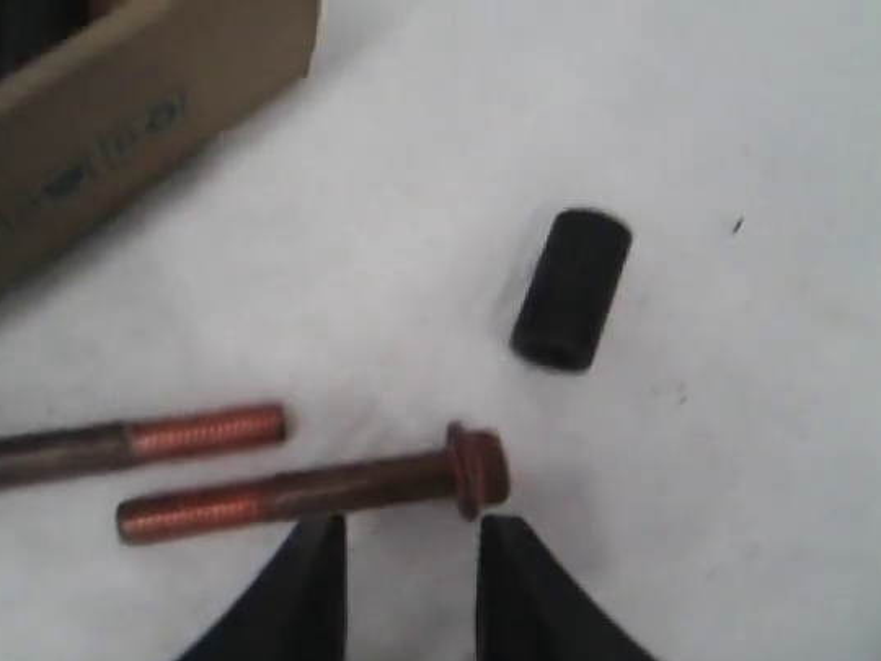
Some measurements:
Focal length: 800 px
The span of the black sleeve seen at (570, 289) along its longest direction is 4 centimetres.
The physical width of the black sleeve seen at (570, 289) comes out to 2 centimetres.
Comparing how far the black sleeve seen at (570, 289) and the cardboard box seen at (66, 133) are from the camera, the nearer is the cardboard box.
